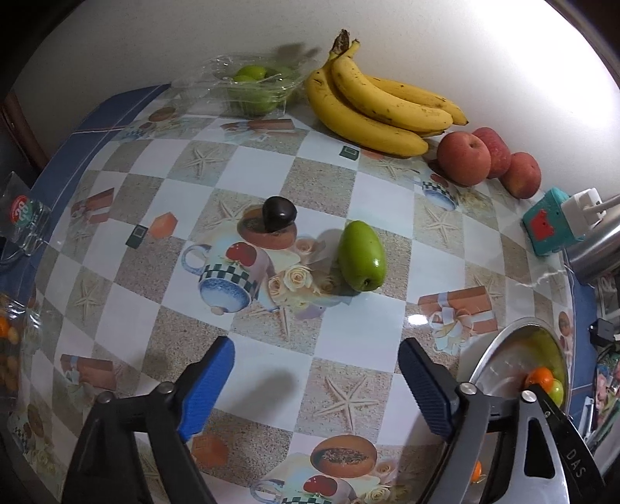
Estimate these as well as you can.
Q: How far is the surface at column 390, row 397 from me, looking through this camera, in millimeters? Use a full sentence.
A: From the viewpoint of this photo, the surface at column 390, row 397 is 164 mm away.
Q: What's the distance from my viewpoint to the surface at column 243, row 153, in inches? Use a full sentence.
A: The surface at column 243, row 153 lies at roughly 9.0 in from the camera.
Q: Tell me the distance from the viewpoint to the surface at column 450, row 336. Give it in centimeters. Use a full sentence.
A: From the viewpoint of this photo, the surface at column 450, row 336 is 18.6 cm away.
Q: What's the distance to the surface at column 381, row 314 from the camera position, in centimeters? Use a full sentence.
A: The surface at column 381, row 314 is at a depth of 18.7 cm.
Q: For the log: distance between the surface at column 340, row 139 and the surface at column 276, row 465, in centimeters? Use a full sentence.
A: Going straight from the surface at column 340, row 139 to the surface at column 276, row 465 covers 33.5 cm.
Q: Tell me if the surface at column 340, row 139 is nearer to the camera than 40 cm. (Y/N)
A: Y.
